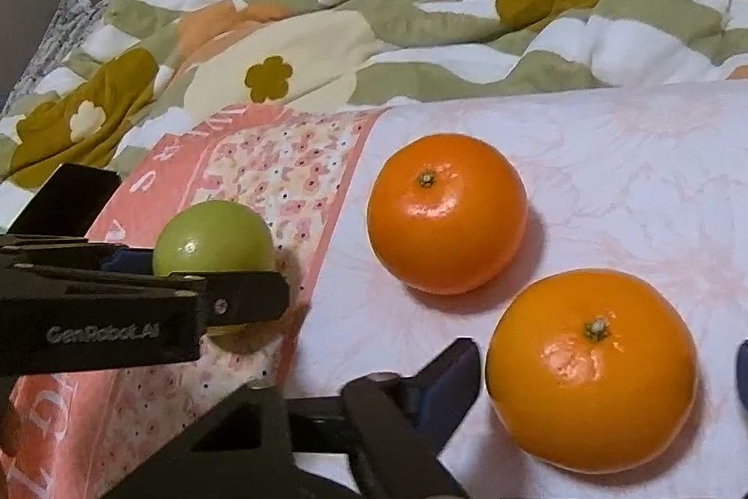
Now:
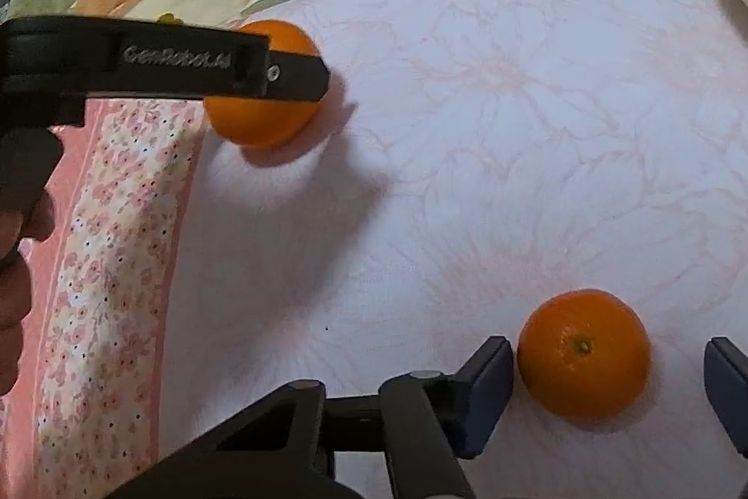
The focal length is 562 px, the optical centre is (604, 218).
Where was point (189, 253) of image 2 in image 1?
hidden
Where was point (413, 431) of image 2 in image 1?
on the gripper
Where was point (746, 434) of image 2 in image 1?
on the gripper
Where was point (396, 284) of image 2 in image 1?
out of view
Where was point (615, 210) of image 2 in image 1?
out of view
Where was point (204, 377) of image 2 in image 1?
out of view
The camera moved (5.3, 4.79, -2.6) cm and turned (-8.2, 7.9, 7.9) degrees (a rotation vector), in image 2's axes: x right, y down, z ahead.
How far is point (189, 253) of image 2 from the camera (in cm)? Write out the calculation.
Same point in image 1: hidden, so can't triangulate
Depth by eye ≈ 19.3 cm
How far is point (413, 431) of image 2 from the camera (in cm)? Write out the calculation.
Same point in image 1: it moves with the camera, so can't triangulate
Depth by eye ≈ 7.8 cm
